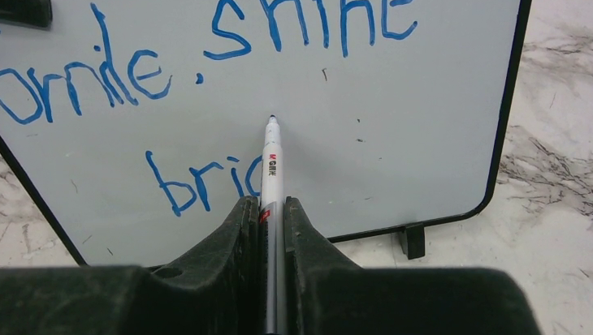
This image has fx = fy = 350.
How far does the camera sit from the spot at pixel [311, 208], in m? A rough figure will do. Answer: 0.24 metres from the camera.
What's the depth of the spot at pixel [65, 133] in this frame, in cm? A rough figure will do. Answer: Roughly 19 centimetres.
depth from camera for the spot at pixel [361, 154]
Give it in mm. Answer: 220 millimetres.
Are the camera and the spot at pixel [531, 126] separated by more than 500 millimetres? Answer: no
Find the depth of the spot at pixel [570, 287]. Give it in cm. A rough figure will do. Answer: Estimated at 26 centimetres.
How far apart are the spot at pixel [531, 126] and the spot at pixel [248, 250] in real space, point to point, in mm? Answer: Around 321 millimetres, point to point.
